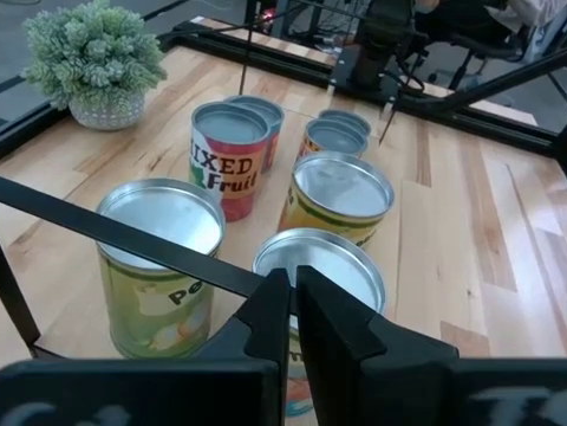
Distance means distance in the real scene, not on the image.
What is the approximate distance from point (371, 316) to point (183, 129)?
494 millimetres

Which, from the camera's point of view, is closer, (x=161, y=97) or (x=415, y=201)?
(x=415, y=201)

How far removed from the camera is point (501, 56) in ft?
7.66

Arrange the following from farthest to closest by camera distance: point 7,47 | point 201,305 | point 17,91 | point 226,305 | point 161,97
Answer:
1. point 7,47
2. point 17,91
3. point 161,97
4. point 226,305
5. point 201,305

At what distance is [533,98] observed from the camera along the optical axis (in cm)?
347.9

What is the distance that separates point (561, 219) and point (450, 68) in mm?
3085

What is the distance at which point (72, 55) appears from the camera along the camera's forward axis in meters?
0.39

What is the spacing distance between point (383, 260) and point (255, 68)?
0.48 metres

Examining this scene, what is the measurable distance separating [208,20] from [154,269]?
0.83 metres

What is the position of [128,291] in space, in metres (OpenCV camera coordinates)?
(-0.078, 0.039, 0.186)

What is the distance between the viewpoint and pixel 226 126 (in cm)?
32.1

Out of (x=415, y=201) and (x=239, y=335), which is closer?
(x=239, y=335)

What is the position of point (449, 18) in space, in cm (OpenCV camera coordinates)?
(92.3, -108.8, 221.1)

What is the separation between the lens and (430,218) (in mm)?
497

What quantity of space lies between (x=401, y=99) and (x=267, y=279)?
2.277 feet

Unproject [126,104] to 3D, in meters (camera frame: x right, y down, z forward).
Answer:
(-0.186, -0.128, 0.442)

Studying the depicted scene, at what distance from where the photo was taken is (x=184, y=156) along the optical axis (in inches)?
18.82

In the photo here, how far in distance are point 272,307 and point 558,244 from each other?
56.4 cm

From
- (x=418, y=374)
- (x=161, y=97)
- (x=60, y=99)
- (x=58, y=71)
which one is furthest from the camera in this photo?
(x=161, y=97)

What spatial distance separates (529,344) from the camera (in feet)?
1.25

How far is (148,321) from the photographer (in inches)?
7.98

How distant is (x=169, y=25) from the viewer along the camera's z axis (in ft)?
10.75

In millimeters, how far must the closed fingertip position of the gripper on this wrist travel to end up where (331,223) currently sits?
130

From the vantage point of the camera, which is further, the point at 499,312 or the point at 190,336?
the point at 499,312

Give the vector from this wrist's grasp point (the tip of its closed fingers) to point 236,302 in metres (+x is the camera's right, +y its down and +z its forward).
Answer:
(-0.038, 0.048, 0.179)

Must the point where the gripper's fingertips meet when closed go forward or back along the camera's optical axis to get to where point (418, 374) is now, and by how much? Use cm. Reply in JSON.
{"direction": "back", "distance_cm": 6.7}

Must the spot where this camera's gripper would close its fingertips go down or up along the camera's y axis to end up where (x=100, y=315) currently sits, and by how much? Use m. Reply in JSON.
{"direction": "down", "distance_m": 0.050}
